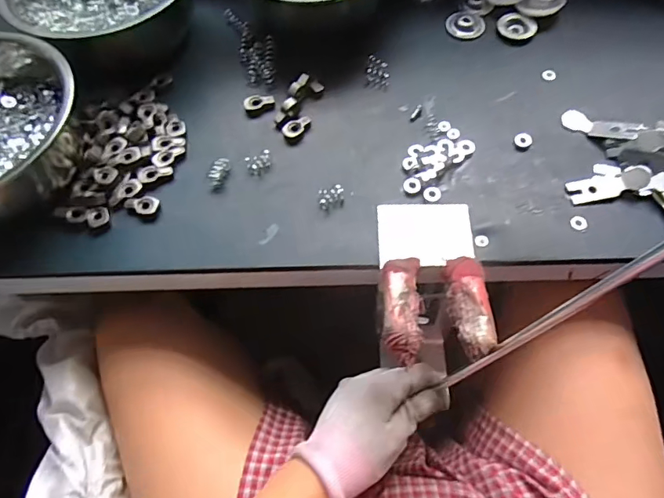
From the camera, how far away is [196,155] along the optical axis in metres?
0.425

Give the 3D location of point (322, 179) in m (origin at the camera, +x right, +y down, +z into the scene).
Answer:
(-0.008, -0.062, 0.417)

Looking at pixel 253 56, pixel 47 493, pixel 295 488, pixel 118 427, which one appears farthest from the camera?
pixel 253 56

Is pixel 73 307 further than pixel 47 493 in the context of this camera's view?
Yes

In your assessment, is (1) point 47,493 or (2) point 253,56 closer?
(1) point 47,493

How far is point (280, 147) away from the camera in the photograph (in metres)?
0.431

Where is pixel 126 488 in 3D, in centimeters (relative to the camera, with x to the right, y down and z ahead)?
(-18.4, 21.5, 42.0)

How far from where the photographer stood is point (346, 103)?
0.454 m

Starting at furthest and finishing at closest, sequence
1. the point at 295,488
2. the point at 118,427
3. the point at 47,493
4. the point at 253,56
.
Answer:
1. the point at 253,56
2. the point at 118,427
3. the point at 47,493
4. the point at 295,488

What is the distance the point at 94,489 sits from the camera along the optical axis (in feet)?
1.311

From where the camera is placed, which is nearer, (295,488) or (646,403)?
(295,488)

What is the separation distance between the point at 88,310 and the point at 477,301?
366mm

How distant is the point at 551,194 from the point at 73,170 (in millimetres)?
410

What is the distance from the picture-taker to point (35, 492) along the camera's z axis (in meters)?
0.382

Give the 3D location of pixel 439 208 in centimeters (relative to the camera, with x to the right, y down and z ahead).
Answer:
(9.0, -3.4, 39.1)

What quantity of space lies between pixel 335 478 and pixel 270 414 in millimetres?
150

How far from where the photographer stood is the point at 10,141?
0.405m

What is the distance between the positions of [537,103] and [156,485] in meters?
0.492

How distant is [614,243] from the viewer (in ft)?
1.196

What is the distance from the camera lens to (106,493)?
40.2 centimetres

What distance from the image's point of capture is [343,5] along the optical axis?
467 millimetres

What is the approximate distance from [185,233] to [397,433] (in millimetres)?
236

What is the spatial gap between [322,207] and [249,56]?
19.4 centimetres
